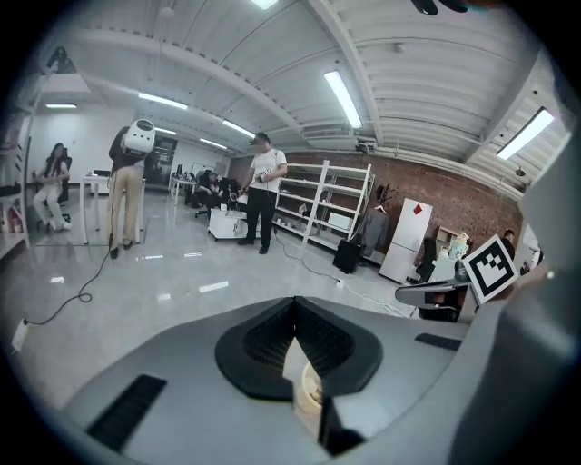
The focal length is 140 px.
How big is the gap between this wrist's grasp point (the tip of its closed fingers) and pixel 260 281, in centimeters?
141.4

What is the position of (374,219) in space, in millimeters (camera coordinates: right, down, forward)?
(1623, -213, 2451)

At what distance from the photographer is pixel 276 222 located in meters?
4.003

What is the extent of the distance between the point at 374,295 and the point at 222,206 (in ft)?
9.037

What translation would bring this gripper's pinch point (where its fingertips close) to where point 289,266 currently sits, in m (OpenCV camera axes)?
(-0.045, 0.463, 1.792)

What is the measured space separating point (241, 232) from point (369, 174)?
288.9 centimetres

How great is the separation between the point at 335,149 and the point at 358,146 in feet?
3.032

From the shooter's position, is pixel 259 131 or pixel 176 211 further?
pixel 259 131

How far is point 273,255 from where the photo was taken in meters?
2.118

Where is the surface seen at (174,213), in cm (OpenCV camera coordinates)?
(-279.3, -39.0, 268.2)

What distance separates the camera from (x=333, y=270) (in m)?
2.158

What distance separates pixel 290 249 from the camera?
259.2cm

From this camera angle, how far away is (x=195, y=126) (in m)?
3.646

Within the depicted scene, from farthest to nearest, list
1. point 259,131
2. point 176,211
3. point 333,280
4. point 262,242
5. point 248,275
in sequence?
1. point 259,131
2. point 176,211
3. point 262,242
4. point 333,280
5. point 248,275

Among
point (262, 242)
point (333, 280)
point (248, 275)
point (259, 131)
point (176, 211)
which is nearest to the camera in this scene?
point (248, 275)

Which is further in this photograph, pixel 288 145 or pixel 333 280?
pixel 288 145

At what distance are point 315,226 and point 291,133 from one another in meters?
2.894

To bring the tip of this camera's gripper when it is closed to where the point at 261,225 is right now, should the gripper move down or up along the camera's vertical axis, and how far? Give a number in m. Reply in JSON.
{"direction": "up", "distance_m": 0.121}

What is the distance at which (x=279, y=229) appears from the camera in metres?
4.012

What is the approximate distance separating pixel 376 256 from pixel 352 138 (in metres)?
2.772

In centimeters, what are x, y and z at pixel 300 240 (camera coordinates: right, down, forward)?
(20.8, 25.3, 342.7)

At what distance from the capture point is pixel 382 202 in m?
2.445

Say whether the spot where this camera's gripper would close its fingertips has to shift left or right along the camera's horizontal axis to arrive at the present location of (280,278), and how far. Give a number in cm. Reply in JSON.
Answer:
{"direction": "left", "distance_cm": 13.4}

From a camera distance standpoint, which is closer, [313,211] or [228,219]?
[228,219]

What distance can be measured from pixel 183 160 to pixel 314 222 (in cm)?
559.5

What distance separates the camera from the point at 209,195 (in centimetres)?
277.2

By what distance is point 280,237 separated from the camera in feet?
10.519
